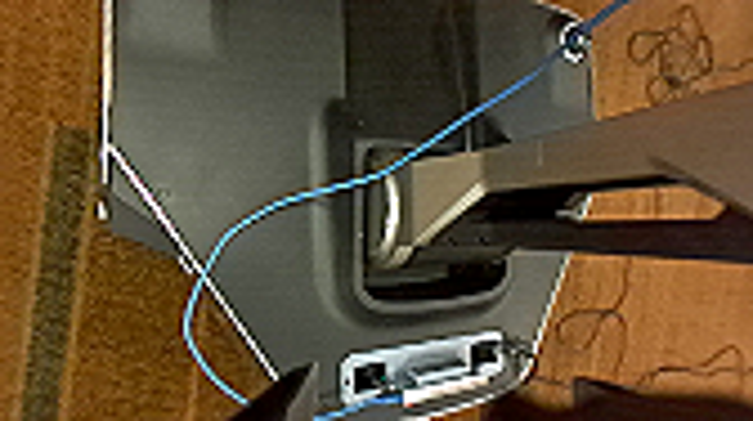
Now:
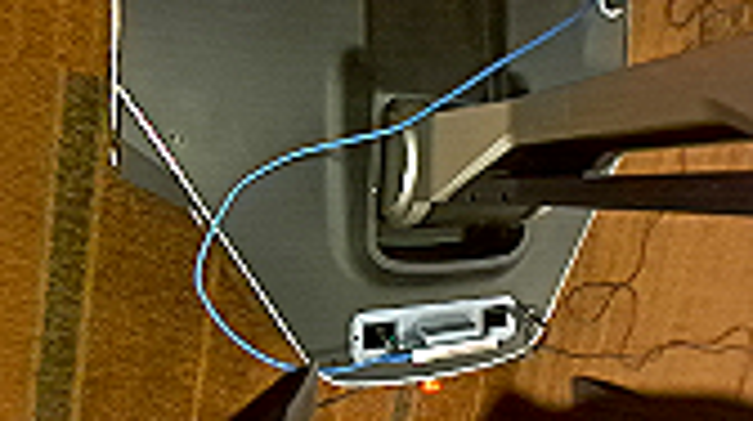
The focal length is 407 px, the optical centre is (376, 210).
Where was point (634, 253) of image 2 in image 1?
[618, 279]
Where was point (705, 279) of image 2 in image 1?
[690, 302]
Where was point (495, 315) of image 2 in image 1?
[482, 351]
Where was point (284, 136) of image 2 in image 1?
[270, 186]
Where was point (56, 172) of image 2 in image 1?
[42, 224]
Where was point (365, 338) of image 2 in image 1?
[356, 381]
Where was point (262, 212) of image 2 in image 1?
[250, 260]
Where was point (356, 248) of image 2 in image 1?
[343, 290]
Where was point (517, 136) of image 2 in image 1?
[488, 185]
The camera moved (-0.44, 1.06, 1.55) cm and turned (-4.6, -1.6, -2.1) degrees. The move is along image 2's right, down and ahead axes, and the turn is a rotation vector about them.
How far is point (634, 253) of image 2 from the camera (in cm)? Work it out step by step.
In image 1: (618, 279)
Lens distortion: small
Corrected for the turn = (618, 279) rotated by (4.6, 1.6, 2.1) degrees = (629, 256)
Shift in x = 629 − 634 = -5 px, too small to triangulate
Depth ≈ 112.3 cm
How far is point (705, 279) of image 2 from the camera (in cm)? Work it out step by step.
In image 1: (690, 302)
Lens distortion: small
Corrected for the turn = (690, 302) rotated by (4.6, 1.6, 2.1) degrees = (700, 281)
Shift in x = 700 − 705 = -5 px, too small to triangulate
Depth ≈ 127.0 cm
